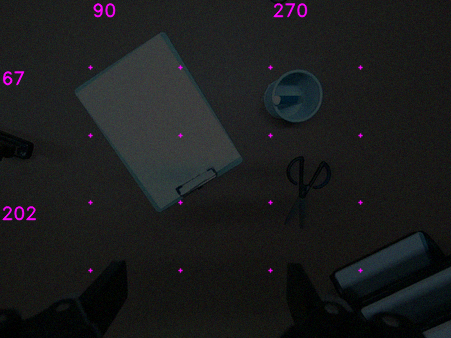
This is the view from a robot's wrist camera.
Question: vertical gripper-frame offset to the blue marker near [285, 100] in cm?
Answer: 14.9 cm up.

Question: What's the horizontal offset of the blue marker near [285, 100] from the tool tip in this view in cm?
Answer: 12.2 cm to the right.

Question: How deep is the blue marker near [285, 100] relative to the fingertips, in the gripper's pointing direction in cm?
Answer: About 35.7 cm.

